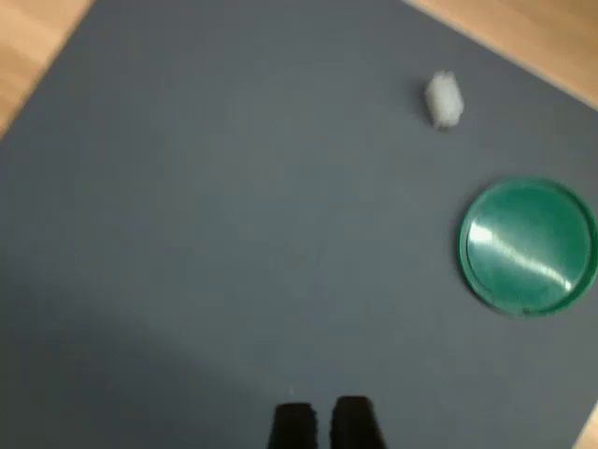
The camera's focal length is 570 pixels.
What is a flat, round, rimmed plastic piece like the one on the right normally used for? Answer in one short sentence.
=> It is normally used to cover the opening of a container.
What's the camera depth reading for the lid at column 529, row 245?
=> Around 358 millimetres
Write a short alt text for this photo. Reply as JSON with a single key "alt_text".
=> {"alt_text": "A round green lid and a small white object on a dark grey mat, with two dark gripper tips at the bottom edge"}
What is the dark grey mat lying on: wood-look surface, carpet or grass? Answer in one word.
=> Wood
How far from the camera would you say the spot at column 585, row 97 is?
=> Around 374 millimetres
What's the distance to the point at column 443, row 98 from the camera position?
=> Around 347 millimetres
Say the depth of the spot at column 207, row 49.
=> Around 362 millimetres
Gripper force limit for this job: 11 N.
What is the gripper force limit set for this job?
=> 11 N
